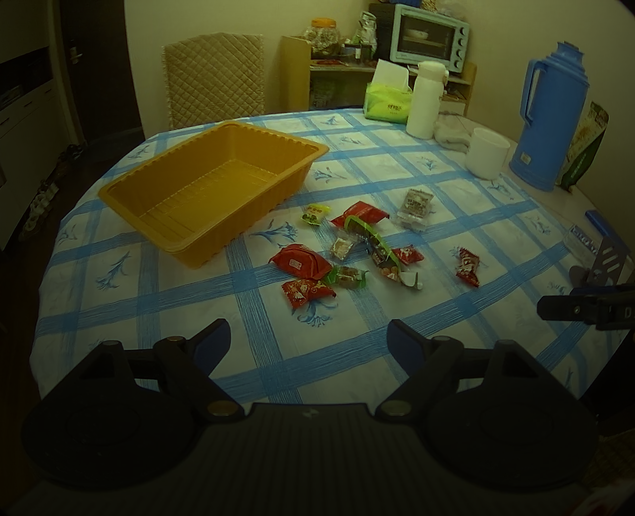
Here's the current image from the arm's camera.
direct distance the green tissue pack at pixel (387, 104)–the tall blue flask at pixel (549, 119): 40 centimetres
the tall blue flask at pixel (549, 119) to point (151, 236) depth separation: 17 centimetres
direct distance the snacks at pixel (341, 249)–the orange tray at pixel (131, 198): 31 centimetres
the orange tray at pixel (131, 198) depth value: 37 centimetres
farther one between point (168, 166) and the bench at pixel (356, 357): Point (168, 166)
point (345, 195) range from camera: 44 centimetres
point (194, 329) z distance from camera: 27 centimetres
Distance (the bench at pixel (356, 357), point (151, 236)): 23 centimetres
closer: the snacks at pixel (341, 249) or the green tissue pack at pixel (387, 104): The snacks
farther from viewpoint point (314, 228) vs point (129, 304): Point (314, 228)
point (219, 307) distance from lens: 29 centimetres
